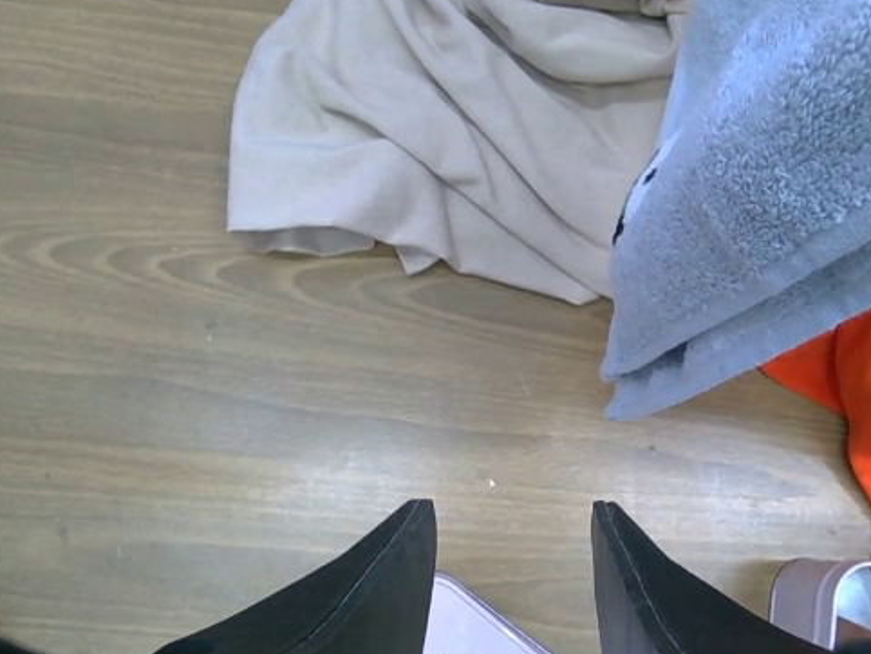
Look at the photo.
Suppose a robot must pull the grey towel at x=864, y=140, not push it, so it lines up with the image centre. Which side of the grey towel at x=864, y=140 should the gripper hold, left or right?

Left

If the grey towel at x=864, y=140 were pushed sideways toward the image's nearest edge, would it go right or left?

Right

